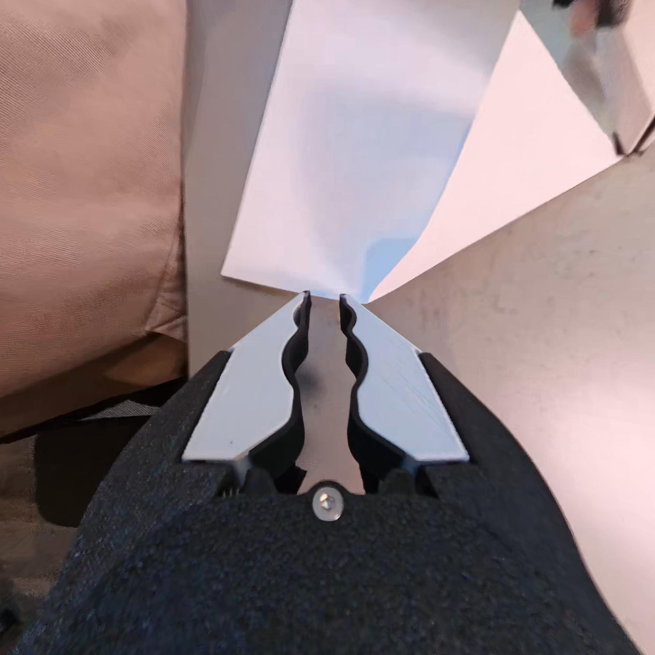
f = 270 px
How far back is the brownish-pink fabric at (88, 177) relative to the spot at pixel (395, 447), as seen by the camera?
7 cm

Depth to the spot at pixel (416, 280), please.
17 cm

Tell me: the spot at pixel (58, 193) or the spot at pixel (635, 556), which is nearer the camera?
the spot at pixel (58, 193)

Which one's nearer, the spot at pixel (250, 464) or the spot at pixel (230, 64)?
the spot at pixel (250, 464)

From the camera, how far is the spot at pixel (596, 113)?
16 cm

